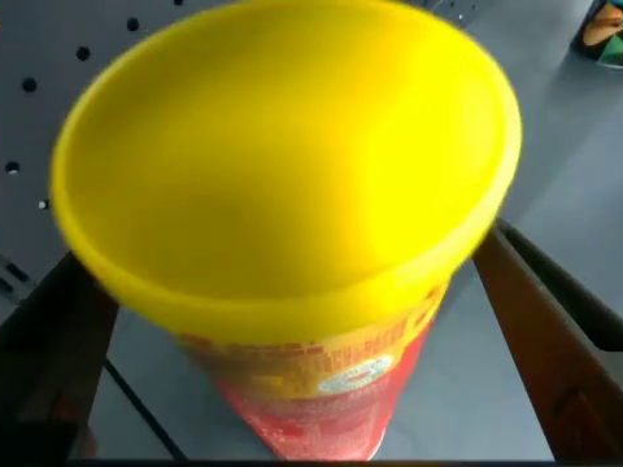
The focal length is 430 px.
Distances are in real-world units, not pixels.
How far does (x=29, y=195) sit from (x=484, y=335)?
0.840 ft

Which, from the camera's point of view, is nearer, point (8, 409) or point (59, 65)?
point (8, 409)

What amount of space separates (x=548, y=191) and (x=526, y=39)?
206 mm

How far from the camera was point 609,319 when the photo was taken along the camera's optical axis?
86 mm

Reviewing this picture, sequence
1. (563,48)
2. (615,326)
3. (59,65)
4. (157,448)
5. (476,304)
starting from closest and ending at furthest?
(615,326) → (59,65) → (157,448) → (476,304) → (563,48)

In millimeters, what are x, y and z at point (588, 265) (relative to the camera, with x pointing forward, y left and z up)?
(281, -171, -20)

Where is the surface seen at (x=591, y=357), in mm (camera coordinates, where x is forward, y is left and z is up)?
(79, -49, -22)

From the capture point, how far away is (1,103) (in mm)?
166

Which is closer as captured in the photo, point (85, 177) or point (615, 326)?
point (85, 177)

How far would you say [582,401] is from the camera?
0.269 feet

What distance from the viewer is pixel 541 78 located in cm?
40.2

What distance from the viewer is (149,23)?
198 millimetres

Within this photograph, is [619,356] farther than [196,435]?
No

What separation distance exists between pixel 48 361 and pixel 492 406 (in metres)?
0.23

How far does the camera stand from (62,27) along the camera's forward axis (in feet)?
0.56

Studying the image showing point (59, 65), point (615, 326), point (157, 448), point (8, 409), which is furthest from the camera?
point (157, 448)

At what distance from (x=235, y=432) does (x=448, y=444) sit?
0.11m

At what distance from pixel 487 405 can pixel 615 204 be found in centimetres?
17.5

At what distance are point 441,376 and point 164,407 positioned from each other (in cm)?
16.0

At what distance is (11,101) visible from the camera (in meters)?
0.17

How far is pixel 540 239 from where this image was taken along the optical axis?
0.29 m

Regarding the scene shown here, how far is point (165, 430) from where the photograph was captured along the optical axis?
0.23m

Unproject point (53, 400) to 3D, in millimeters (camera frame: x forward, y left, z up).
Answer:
(72, 46, -30)
